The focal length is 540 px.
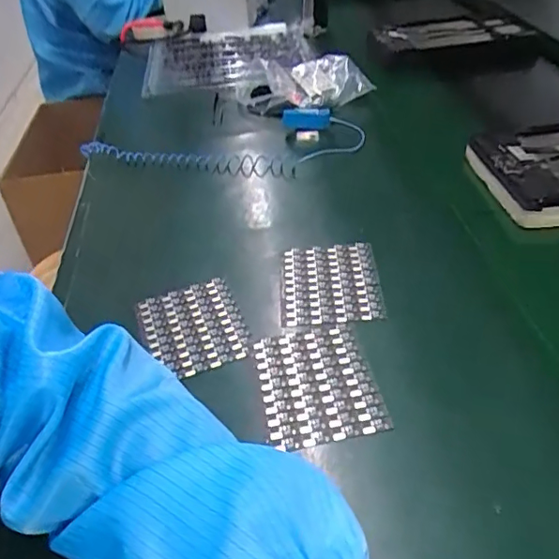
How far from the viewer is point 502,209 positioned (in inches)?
20.28

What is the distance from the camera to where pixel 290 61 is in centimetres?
86.7

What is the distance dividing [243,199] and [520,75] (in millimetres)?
549

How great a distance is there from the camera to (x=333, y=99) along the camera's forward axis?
28.83 inches

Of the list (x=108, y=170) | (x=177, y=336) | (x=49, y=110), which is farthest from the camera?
(x=49, y=110)

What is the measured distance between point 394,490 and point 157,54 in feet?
2.62

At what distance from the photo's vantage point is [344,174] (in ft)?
2.08

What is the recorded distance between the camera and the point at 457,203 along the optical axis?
1.827ft

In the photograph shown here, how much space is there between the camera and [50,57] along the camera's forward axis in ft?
4.13

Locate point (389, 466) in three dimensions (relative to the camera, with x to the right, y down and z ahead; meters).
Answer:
(0.083, 0.141, 0.405)

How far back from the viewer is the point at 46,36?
1.24m

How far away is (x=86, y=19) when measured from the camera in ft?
3.78

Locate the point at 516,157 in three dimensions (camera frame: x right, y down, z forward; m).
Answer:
(0.242, -0.125, 0.548)

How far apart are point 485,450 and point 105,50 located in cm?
113.4

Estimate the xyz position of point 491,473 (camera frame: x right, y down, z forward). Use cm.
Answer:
(14.4, 13.2, 36.5)

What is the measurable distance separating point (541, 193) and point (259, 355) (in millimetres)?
299

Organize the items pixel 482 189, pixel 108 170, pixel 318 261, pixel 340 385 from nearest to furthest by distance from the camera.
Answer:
pixel 340 385
pixel 318 261
pixel 482 189
pixel 108 170

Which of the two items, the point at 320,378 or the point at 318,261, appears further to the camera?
the point at 318,261

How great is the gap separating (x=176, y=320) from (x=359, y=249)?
17.1 cm

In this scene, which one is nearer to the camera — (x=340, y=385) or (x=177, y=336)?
(x=340, y=385)

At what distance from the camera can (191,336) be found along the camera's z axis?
42.8 centimetres

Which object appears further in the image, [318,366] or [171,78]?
[171,78]

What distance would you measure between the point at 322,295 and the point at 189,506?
234 millimetres
